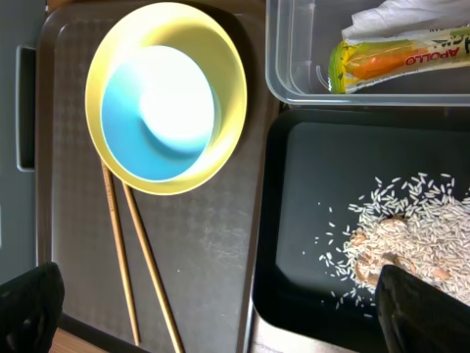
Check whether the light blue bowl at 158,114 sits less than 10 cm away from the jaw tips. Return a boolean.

False

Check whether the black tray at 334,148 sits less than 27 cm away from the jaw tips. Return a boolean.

True

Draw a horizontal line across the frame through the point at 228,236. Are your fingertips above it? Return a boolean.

False

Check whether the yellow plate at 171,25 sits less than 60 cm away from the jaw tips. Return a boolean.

True

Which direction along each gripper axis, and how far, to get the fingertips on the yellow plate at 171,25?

4.5 cm left, 7.6 cm up, 27.1 cm forward

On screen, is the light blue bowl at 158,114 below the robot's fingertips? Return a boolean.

False

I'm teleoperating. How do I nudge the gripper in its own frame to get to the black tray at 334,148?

10.1 cm right, 2.1 cm down, 18.7 cm forward

